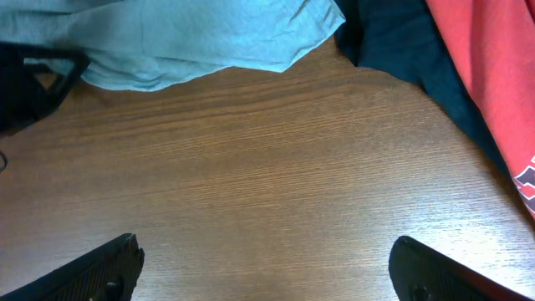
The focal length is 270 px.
(1) which way to nudge the arm for the fabric at (x=155, y=43), left or right
Solution: Left.
(2) How far forward of the tool tip is the fabric at (x=155, y=43), along the tool axis? [inches] A rough figure will do.
Solution: 9 inches.
